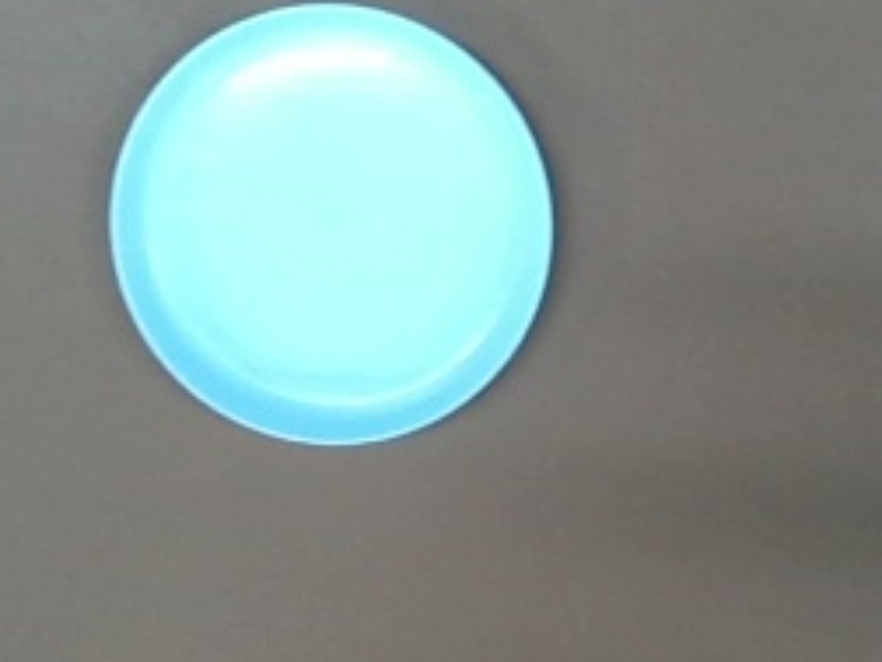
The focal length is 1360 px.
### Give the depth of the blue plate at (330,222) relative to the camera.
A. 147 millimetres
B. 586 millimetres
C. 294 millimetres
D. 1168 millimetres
B

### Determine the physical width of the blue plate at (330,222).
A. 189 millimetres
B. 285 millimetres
A

